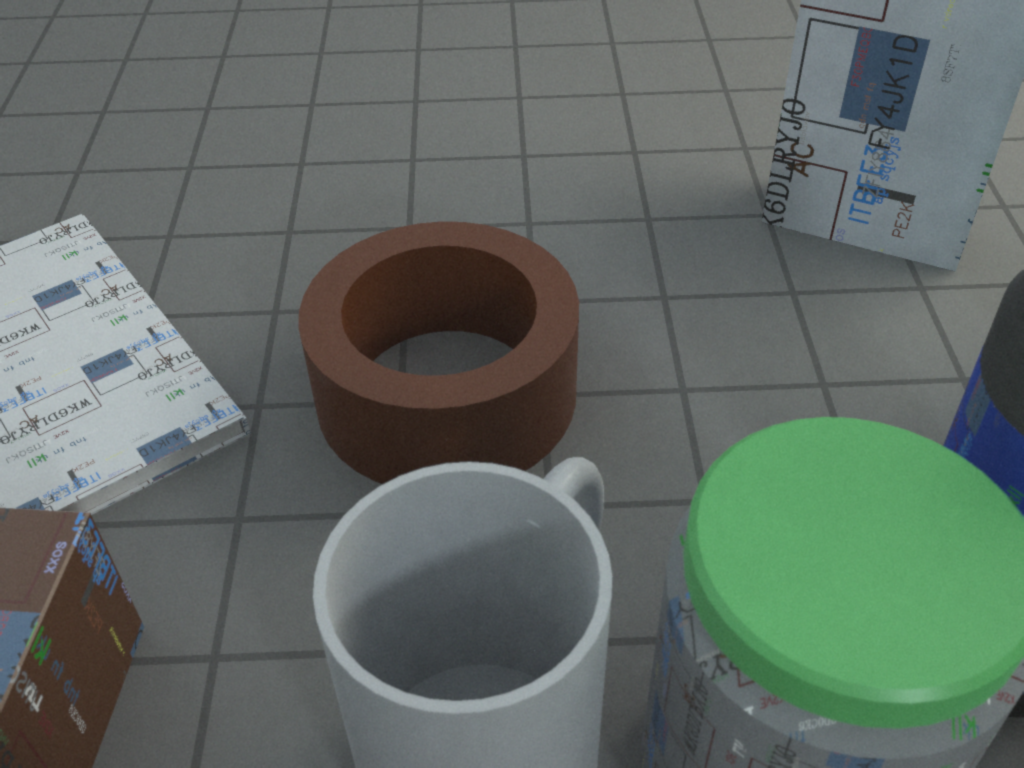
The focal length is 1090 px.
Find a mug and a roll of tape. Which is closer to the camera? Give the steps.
Mug: at (470, 618), depth ~ 34.2 cm
Roll of tape: at (432, 298), depth ~ 46.9 cm
Compare the depths: 34.2 < 46.9
Answer: mug
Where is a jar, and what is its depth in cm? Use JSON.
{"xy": [838, 606], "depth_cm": 24.0}
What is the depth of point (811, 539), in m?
0.253
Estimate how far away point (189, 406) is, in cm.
43.9
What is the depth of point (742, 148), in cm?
58.1
